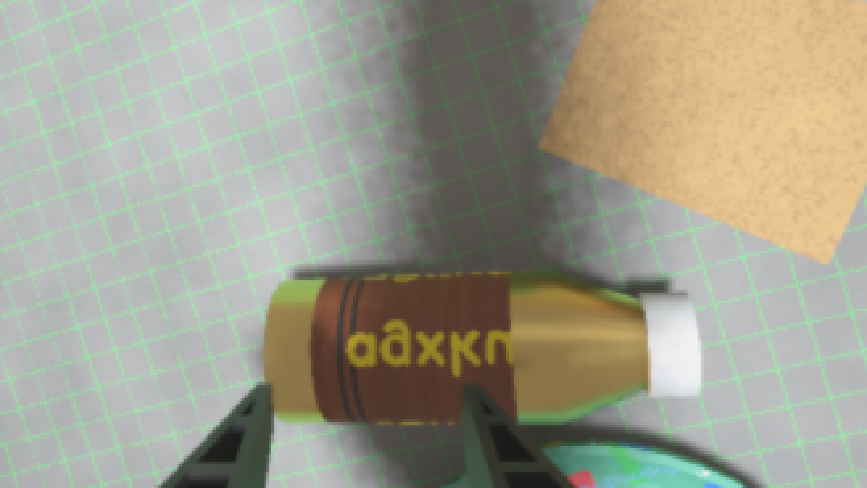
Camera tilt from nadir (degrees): 13 deg
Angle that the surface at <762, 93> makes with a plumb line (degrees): 51 deg
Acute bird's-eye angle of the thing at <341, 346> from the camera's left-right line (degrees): 4 deg
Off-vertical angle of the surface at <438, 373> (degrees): 89 deg
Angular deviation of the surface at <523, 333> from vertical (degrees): 64 deg
